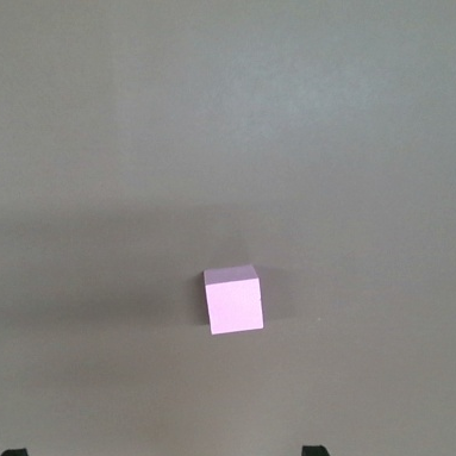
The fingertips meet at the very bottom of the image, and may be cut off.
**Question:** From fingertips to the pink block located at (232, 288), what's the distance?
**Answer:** 35.6 centimeters

